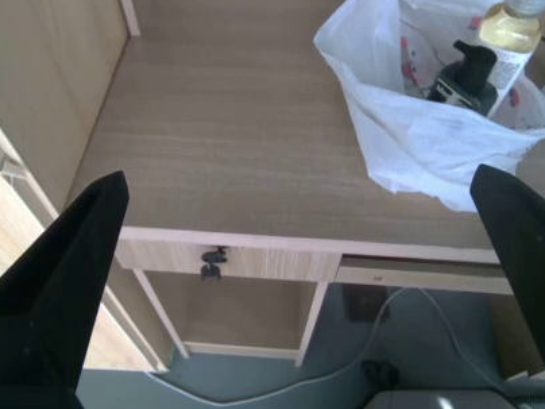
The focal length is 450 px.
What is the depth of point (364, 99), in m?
0.481
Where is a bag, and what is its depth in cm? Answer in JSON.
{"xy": [386, 38], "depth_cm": 58.5}
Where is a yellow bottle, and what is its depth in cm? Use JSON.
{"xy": [509, 31], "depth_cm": 44.4}
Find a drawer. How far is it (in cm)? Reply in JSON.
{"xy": [143, 255], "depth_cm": 54.9}
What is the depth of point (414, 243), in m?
0.461
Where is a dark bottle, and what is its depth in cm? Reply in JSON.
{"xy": [464, 91], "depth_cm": 45.6}
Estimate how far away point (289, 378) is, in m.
1.051
